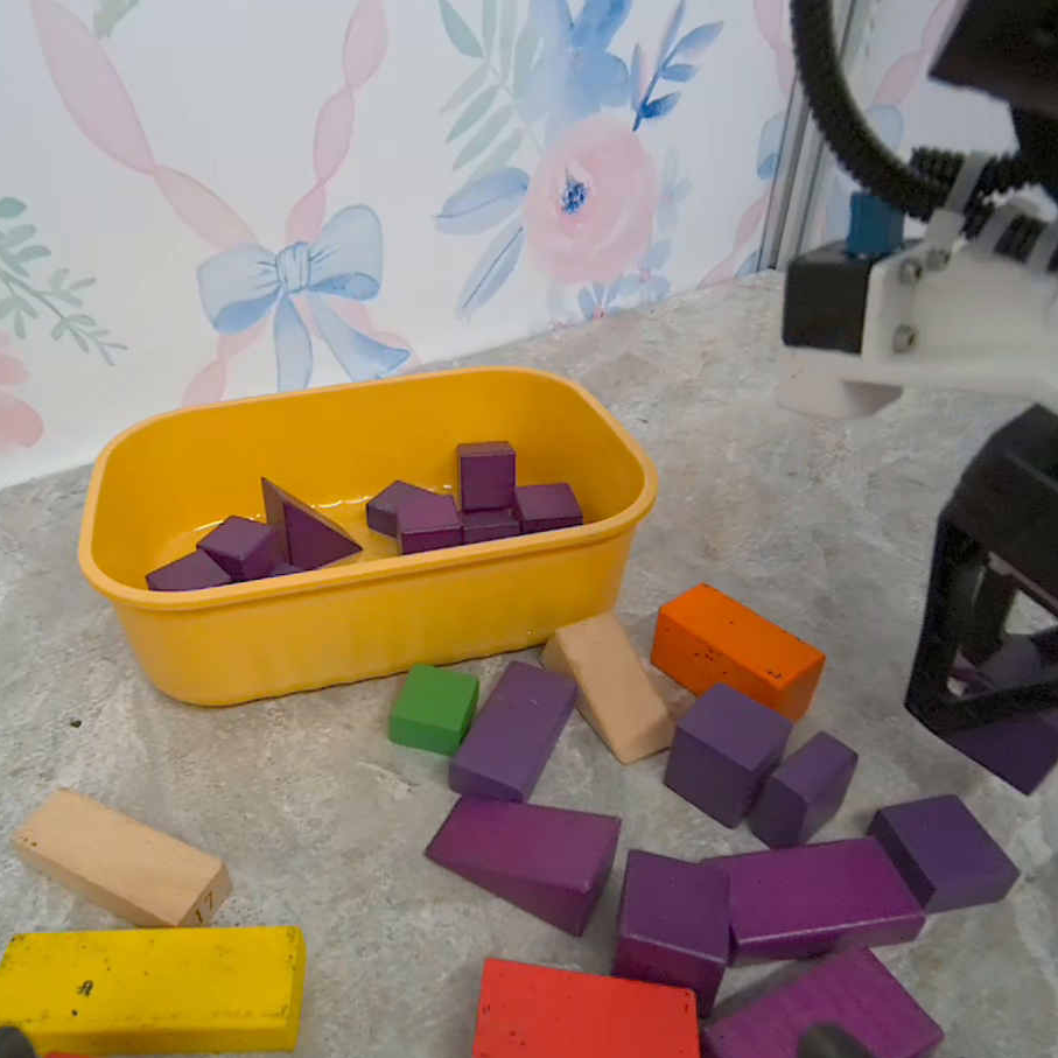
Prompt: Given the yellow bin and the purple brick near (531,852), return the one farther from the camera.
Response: The yellow bin

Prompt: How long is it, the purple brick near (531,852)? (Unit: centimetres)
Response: Approx. 5.8 cm

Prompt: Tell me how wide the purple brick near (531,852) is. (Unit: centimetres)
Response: Approx. 3.1 cm

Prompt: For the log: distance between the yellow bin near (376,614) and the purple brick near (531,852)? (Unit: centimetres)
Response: Approx. 10.5 cm

